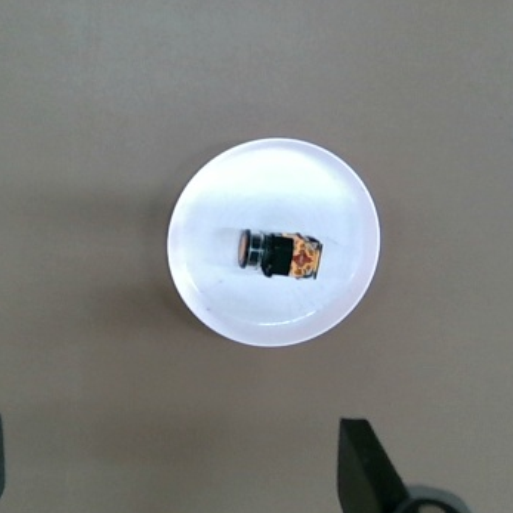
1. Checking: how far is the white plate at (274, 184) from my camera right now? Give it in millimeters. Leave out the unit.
498
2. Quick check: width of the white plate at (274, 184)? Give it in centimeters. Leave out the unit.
18.4
